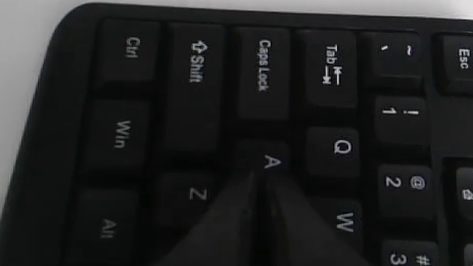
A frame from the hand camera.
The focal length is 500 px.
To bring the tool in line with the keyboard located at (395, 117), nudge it right.
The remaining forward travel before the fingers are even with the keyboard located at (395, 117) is 2.6 centimetres.
